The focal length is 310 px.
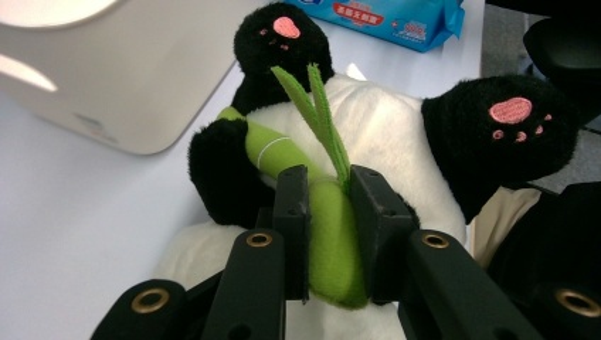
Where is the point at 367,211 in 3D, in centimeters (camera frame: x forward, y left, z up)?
(8.3, -1.8, -1.1)

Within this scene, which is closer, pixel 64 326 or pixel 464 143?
pixel 464 143

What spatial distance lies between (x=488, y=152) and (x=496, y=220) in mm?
323

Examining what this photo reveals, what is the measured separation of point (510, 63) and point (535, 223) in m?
1.288

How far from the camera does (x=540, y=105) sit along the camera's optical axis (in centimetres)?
13.0

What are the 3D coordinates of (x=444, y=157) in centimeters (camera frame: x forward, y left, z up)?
(14.7, -6.9, 0.6)

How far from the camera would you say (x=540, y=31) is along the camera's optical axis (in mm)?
368

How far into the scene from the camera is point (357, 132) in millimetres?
141

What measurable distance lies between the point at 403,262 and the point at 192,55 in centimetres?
25.2

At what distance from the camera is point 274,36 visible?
6.45 inches

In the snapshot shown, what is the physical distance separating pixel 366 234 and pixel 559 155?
0.107 meters

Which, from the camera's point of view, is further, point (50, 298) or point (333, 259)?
point (50, 298)

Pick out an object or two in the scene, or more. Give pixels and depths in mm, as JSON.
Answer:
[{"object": "green bamboo stalk", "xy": [333, 240], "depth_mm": 88}]

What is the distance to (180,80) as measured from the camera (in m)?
0.260

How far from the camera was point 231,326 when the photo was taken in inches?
1.91

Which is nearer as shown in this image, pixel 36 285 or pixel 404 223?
pixel 404 223

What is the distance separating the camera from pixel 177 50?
0.786 ft

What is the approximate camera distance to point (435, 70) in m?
0.362
